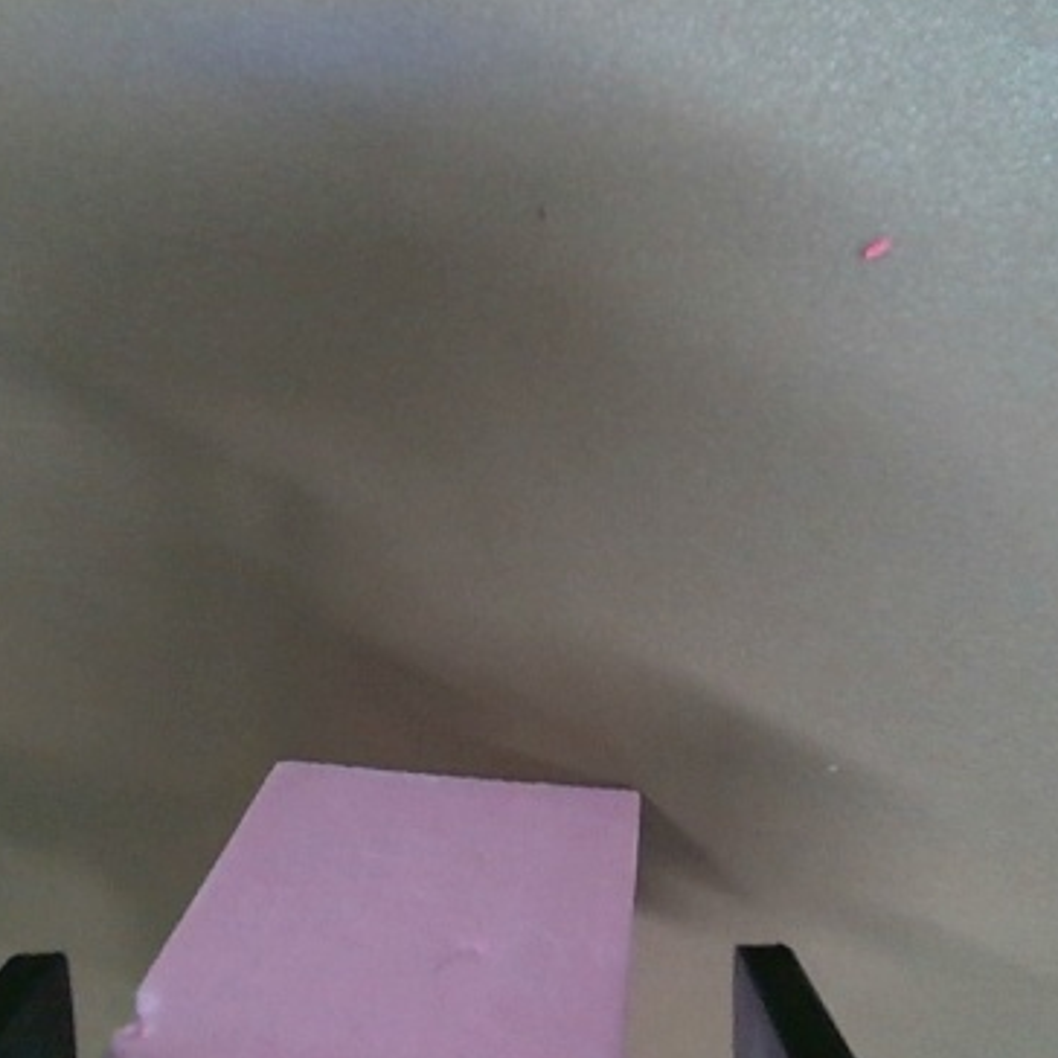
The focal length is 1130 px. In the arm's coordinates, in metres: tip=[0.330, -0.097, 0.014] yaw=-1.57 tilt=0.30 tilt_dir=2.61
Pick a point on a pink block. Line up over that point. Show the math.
Pink block: at (367, 1056)
Going straight down, the gripper lands at: (406, 963)
Error right in the image: about 0.004 m
Error up in the image: about 0.020 m (as if seen from straight overhead; perspective puts the point's pixel below the landing spot)
Image right, in the arm's axes = (cos(yaw), sin(yaw)) = (cos(-1.57), sin(-1.57)) = (0.001, -1.000)
Image up, in the arm's axes = (-sin(yaw), cos(yaw)) = (1.000, 0.001)
Move = error right * image right + error up * image up = 0.004 * (0.001, -1.000) + 0.020 * (1.000, 0.001) = (0.020, -0.004) m
Goal = tip + move = (0.330, -0.097) + (0.020, -0.004) = (0.350, -0.101) m
Length of the move = sqrt(0.020^2 + (-0.004)^2) = 0.02040 m
Already lined up (within 0.02 m)? 0.02040 >= 0.02, so no
